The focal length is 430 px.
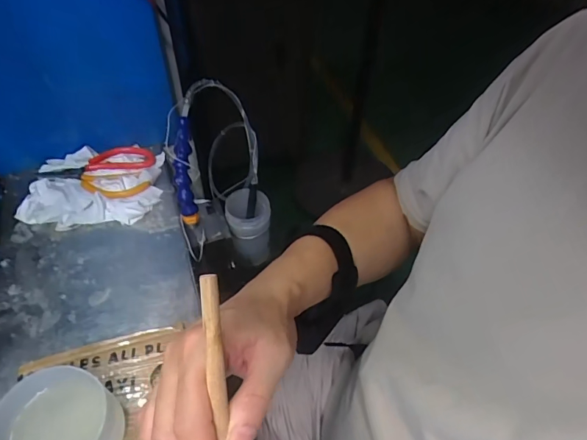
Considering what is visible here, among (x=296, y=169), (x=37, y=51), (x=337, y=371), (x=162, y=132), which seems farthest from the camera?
(x=296, y=169)

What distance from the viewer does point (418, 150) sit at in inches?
61.90

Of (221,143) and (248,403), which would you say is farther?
(221,143)

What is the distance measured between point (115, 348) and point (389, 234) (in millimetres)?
326

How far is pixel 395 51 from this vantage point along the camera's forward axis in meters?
1.356

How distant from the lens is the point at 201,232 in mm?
657

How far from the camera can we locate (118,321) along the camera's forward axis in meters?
0.513

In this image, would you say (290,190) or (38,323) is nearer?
(38,323)

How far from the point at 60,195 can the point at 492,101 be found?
1.906 feet

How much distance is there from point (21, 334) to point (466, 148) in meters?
0.519

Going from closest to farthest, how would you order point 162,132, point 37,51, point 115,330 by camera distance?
1. point 115,330
2. point 37,51
3. point 162,132

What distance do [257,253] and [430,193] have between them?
0.447m

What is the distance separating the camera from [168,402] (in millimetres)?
246

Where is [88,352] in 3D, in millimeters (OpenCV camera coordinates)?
(-227, 147, 475)

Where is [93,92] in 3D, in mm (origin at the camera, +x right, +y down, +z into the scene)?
(-339, -216, 725)

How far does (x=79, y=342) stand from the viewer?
1.622ft

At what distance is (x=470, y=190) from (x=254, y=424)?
21.0cm

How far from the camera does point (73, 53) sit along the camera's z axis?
0.643m

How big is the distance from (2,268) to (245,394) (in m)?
0.474

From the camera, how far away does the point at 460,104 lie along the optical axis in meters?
1.594

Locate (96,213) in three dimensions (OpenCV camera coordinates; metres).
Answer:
(-0.285, -0.009, 0.620)

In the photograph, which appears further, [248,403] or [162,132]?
[162,132]

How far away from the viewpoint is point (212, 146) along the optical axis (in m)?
0.863
